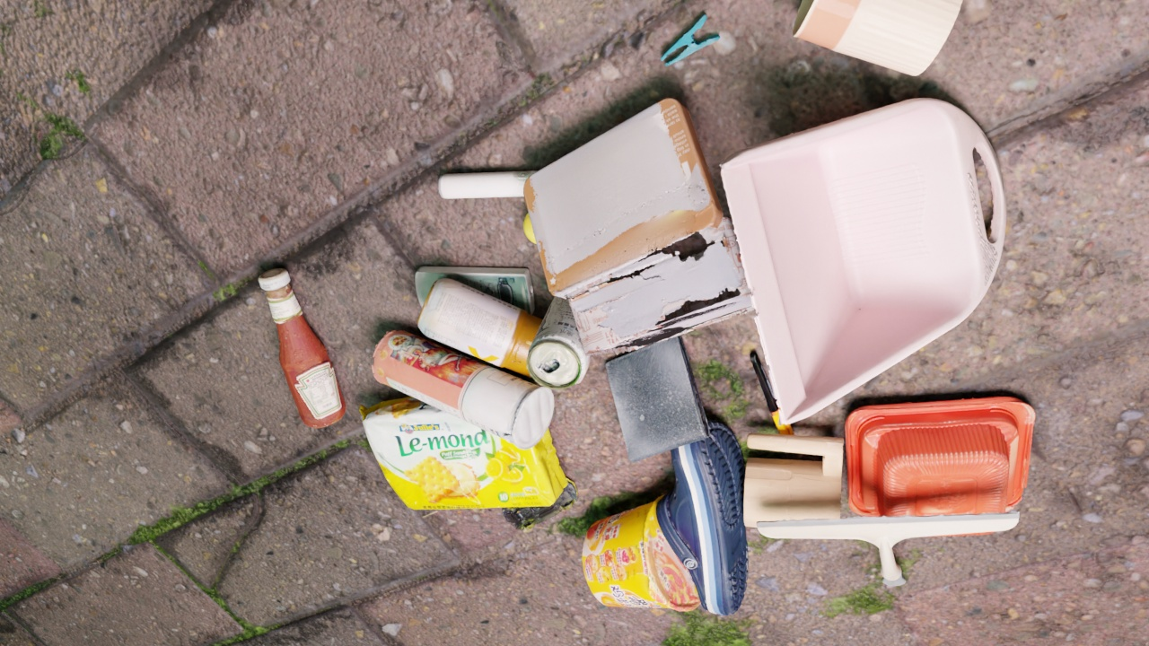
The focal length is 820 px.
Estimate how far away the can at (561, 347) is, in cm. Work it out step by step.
Edge pixels: (557, 297), (557, 388)
Real size ≈ 9.3 cm
Size in pixels = 388 − 297 = 91 px
Depth = focal length × real size ÷ size in pixels = 820 × 9.3 ÷ 91 = 83.8 cm
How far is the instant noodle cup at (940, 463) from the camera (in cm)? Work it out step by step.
Edge pixels: (845, 460), (1031, 454)
Real size ≈ 19.8 cm
Size in pixels = √((1031 − 845)² + (460 − 454)²) = 186 px
Depth = focal length × real size ÷ size in pixels = 820 × 19.8 ÷ 186 = 87.3 cm
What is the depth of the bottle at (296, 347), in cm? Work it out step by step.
Edge pixels: (269, 270), (330, 425)
Real size ≈ 20.4 cm
Size in pixels = √((330 − 269)² + (425 − 270)²) = 167 px
Depth = focal length × real size ÷ size in pixels = 820 × 20.4 ÷ 167 = 100.2 cm
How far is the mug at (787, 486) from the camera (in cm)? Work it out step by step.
Edge pixels: (744, 480), (842, 480)
Real size ≈ 10.9 cm
Size in pixels = 842 − 744 = 98 px
Depth = focal length × real size ÷ size in pixels = 820 × 10.9 ÷ 98 = 91.2 cm
